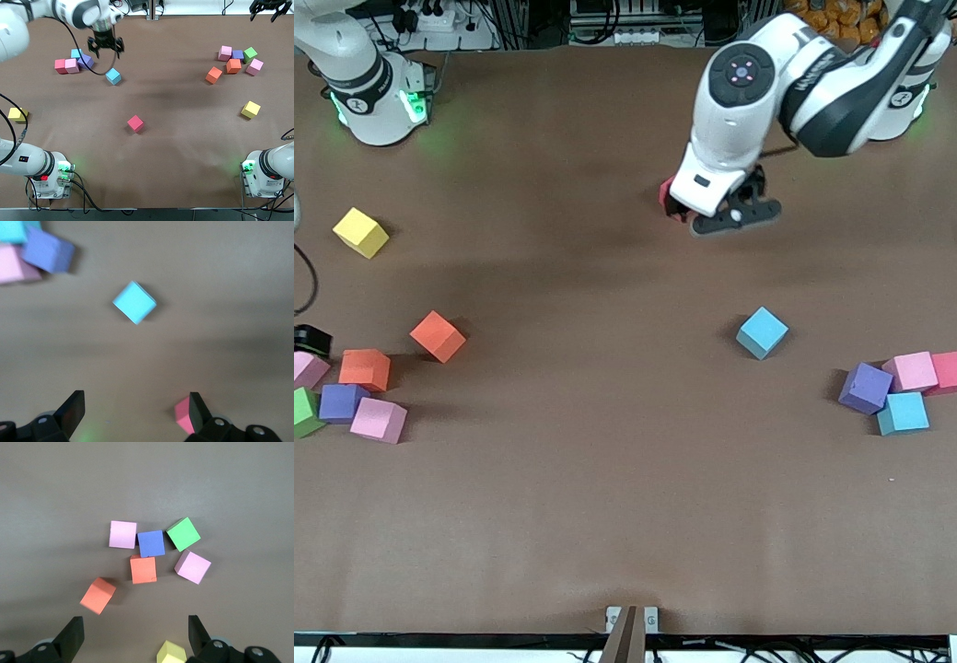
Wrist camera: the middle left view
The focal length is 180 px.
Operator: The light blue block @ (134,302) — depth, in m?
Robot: 0.351
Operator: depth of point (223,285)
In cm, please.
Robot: 39.0
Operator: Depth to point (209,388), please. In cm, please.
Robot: 46.3
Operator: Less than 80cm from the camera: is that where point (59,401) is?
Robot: yes
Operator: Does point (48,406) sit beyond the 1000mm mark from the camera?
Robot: no
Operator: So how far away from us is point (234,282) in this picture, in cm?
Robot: 38.7
